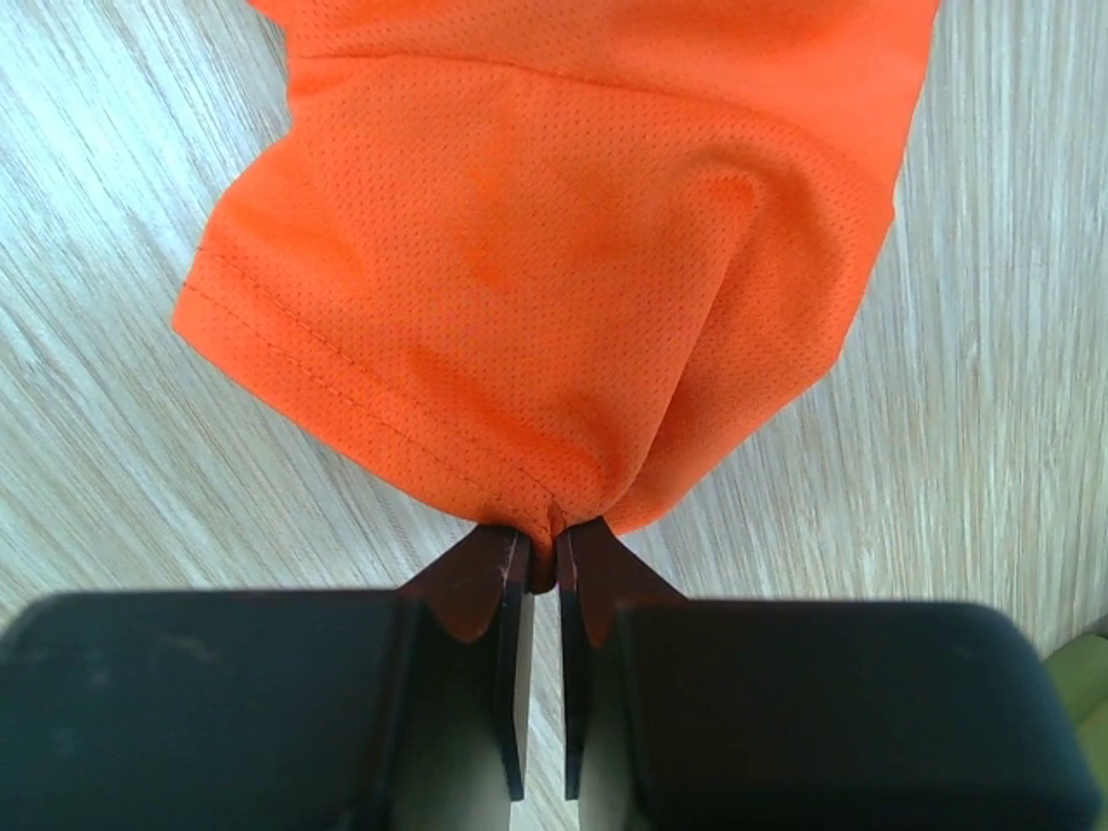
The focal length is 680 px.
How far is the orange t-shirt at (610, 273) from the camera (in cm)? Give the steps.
Real size ≈ 12.2 cm
Opposite edges: (191, 273), (866, 273)
Apparent size = 866 - 191 = 675 px
Distance from the camera = focal length × real size / apparent size = 680 × 12.2 / 675 = 12.3 cm
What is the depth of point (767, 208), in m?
0.123
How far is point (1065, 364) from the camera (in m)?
0.198
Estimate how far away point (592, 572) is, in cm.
9.2
